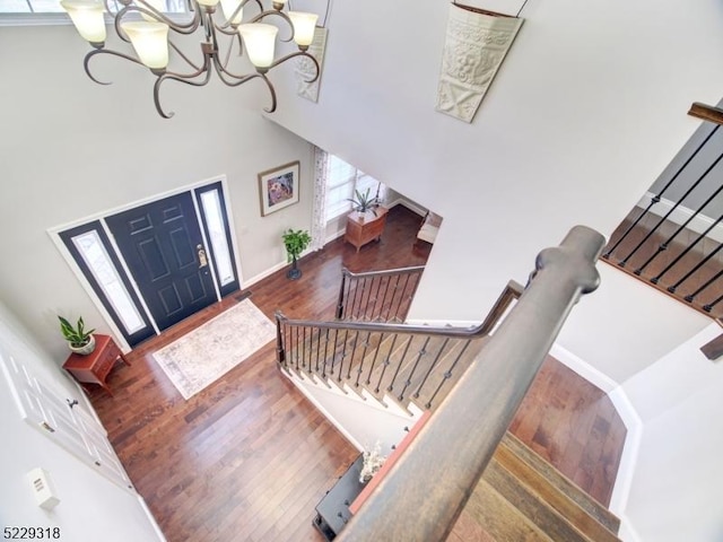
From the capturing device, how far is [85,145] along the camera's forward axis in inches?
111

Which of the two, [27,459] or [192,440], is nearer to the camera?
[27,459]

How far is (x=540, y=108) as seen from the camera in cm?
205

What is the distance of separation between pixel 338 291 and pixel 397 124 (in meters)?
3.10

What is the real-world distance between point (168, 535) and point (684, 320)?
4373 millimetres

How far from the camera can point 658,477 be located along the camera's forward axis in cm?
179

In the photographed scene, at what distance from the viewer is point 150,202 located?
354 centimetres

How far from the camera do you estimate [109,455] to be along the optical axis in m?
3.01

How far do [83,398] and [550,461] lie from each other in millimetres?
4436

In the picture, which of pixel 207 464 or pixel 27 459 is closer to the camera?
pixel 27 459

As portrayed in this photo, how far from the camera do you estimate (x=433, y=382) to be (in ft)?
8.04

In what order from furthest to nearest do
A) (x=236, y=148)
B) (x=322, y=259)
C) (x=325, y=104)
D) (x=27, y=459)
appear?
(x=322, y=259) > (x=236, y=148) > (x=325, y=104) > (x=27, y=459)

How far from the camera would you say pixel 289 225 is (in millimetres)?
5309

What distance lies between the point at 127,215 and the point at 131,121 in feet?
3.13

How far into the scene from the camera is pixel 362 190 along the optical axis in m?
6.48

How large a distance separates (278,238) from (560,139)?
13.5 feet

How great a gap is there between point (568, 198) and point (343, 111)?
81.4 inches

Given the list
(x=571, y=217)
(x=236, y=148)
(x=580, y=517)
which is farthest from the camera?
(x=236, y=148)

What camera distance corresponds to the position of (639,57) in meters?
1.66

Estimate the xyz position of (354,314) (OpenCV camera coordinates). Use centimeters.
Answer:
(-11, 65, 495)

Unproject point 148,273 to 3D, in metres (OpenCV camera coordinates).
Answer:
(-2.53, 0.03, 3.92)

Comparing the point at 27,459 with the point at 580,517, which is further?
the point at 580,517

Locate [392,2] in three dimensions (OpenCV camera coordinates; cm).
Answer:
(23, -197, 242)
